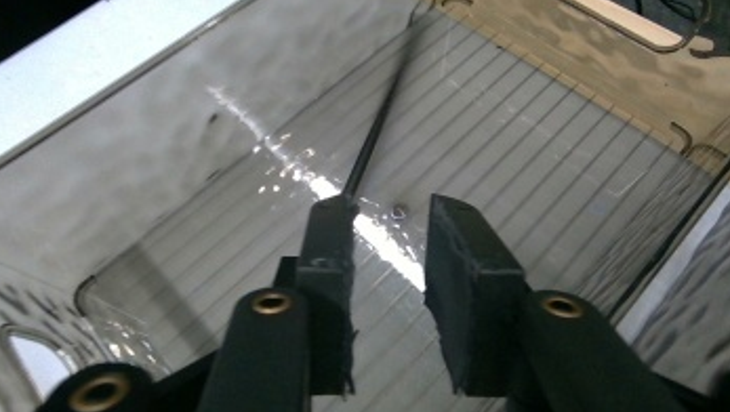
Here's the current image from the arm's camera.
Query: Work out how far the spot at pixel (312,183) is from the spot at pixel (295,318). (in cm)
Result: 14.9 cm
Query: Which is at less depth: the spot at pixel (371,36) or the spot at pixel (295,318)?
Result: the spot at pixel (295,318)
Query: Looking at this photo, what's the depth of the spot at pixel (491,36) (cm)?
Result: 25.1 cm
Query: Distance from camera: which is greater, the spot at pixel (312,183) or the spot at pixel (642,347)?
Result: the spot at pixel (312,183)
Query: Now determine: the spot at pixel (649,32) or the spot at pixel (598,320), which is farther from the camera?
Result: the spot at pixel (649,32)
